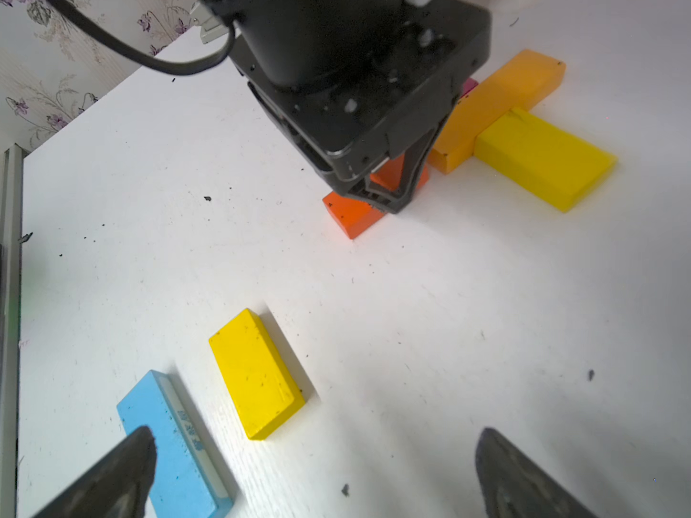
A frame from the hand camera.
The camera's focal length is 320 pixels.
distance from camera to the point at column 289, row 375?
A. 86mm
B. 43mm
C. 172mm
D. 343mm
C
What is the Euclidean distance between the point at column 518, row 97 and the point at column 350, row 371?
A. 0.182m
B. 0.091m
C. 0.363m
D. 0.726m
A
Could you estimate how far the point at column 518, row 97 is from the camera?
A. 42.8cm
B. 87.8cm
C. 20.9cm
C
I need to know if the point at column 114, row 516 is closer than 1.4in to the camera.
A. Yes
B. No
B
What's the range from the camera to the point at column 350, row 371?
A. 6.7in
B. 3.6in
A
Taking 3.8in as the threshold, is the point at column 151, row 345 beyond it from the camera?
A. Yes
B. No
A
